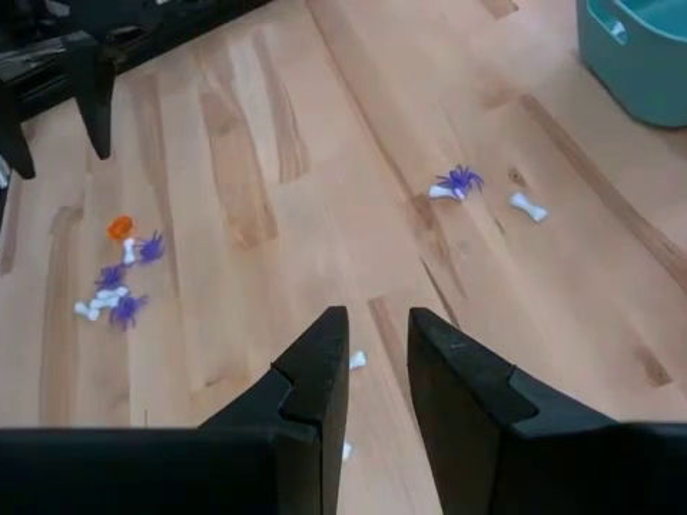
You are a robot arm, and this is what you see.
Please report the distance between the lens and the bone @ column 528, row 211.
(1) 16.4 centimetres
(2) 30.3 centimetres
(2) 30.3 centimetres

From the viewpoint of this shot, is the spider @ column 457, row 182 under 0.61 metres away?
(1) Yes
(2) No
(1) Yes

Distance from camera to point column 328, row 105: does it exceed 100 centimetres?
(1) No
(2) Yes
(1) No

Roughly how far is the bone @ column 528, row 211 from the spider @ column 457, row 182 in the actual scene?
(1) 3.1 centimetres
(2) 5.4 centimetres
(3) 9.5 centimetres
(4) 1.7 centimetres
(2) 5.4 centimetres

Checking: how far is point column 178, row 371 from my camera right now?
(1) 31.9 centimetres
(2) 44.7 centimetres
(1) 31.9 centimetres

